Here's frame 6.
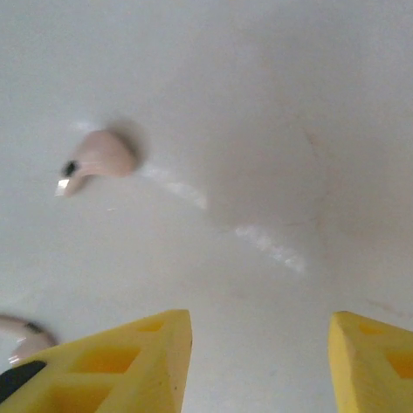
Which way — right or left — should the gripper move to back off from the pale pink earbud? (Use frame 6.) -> Right
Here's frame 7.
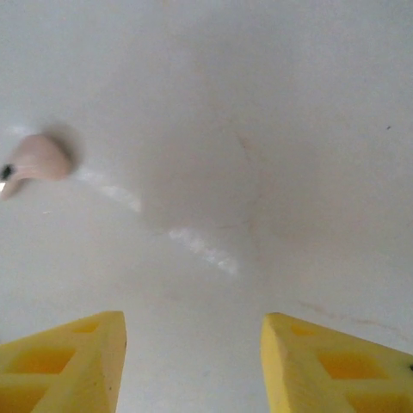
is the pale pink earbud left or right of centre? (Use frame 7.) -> Left
